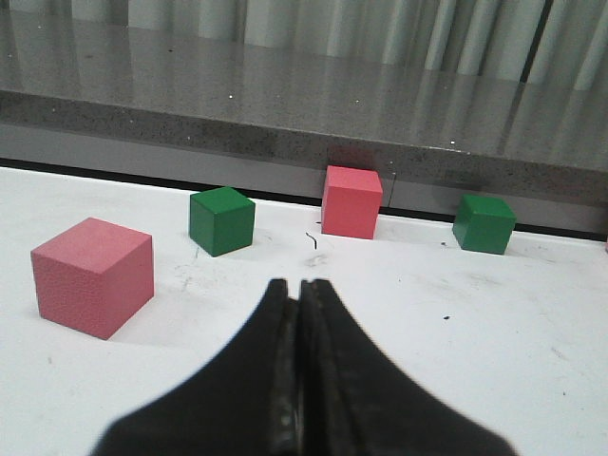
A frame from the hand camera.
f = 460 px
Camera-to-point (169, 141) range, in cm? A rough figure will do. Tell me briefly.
The camera's distance to point (169, 141) comes out to 56 cm.
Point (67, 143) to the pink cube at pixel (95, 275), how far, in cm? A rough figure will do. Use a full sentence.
The pink cube at pixel (95, 275) lies at a distance from point (67, 143) of about 31 cm.
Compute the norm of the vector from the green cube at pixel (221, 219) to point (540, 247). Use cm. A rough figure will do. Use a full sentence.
The estimated distance from point (540, 247) to the green cube at pixel (221, 219) is 38 cm.
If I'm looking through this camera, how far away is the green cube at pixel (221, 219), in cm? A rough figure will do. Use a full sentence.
The distance from the camera to the green cube at pixel (221, 219) is 44 cm.
